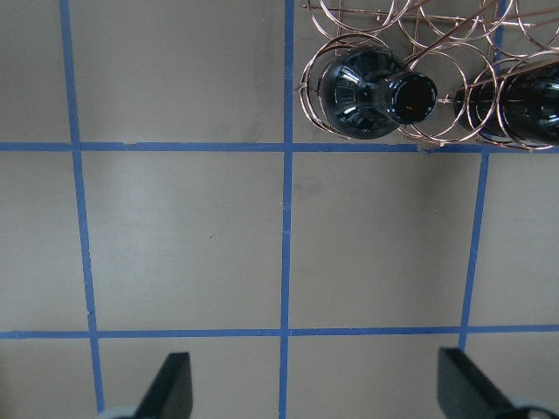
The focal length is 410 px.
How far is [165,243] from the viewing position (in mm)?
495

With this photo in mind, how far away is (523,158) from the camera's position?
1.601ft

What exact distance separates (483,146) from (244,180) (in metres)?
0.286

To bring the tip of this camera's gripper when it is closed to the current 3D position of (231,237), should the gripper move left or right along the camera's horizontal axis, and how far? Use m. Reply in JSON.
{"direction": "left", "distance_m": 0.072}

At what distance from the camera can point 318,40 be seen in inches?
17.68

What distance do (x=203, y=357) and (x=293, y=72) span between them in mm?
373

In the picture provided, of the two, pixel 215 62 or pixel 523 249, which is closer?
pixel 215 62

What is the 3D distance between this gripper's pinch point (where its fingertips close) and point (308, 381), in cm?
42.2

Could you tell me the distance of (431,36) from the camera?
45.1 cm

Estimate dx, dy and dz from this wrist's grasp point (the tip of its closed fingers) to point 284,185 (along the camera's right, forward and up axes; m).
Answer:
(-0.008, 0.324, 0.086)

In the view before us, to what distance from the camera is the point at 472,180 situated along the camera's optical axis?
0.491 meters

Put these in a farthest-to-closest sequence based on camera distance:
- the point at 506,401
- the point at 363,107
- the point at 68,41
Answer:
1. the point at 68,41
2. the point at 363,107
3. the point at 506,401

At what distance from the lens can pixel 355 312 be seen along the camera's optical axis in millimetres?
524

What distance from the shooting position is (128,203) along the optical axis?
48.2 cm

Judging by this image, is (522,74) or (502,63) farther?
(502,63)

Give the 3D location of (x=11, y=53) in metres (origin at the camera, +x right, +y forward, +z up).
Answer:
(-0.294, 0.440, 0.171)

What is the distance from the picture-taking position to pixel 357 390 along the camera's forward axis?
0.550 m

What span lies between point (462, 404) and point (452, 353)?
0.061 ft

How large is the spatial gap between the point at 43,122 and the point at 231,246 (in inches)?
10.10

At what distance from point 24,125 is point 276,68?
291 mm

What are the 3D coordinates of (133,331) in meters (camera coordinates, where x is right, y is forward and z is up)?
(-0.189, 0.519, -0.156)

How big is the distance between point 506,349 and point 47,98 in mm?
652

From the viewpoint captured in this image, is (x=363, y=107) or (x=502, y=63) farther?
(x=502, y=63)

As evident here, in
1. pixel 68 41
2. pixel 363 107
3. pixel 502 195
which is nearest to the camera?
pixel 363 107

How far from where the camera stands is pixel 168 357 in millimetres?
526

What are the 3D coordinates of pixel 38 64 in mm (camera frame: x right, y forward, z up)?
(-266, 444, 160)

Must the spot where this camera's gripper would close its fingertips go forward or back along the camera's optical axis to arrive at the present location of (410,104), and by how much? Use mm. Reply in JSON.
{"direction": "forward", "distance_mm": 59}
